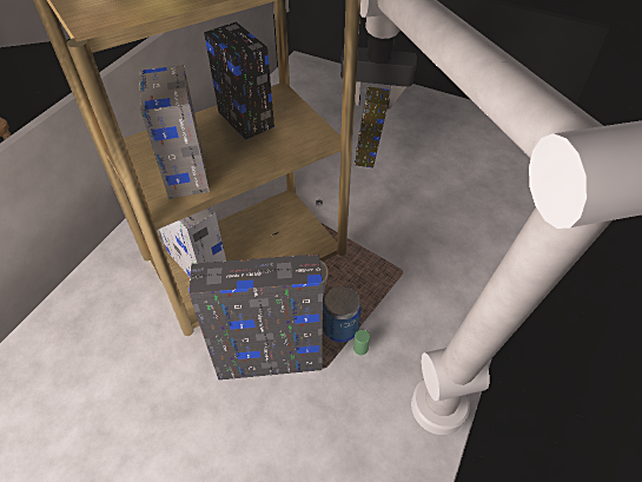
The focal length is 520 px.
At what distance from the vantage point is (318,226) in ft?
3.885

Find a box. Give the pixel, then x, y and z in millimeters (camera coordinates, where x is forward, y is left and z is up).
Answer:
(173, 130), at (729, 206, 155)

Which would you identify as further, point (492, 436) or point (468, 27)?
point (492, 436)

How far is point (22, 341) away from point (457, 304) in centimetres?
85.9

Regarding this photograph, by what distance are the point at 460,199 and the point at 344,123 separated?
501 millimetres

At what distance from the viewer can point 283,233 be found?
3.841ft

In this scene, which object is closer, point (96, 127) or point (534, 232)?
point (534, 232)

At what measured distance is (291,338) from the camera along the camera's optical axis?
0.877m

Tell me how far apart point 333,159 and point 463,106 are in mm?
447

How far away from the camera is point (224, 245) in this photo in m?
1.150

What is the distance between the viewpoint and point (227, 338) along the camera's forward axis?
85.7 cm

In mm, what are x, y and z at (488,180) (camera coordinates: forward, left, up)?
(1303, -423, 152)

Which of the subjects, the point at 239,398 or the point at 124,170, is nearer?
the point at 124,170

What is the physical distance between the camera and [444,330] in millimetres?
1033

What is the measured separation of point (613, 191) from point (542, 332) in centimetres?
157.7

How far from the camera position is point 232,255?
1.133 meters

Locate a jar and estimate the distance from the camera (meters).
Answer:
(341, 314), 0.943 meters

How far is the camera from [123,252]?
3.802 feet

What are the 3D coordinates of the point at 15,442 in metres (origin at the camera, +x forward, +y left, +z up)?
(0.902, 0.515, -0.340)
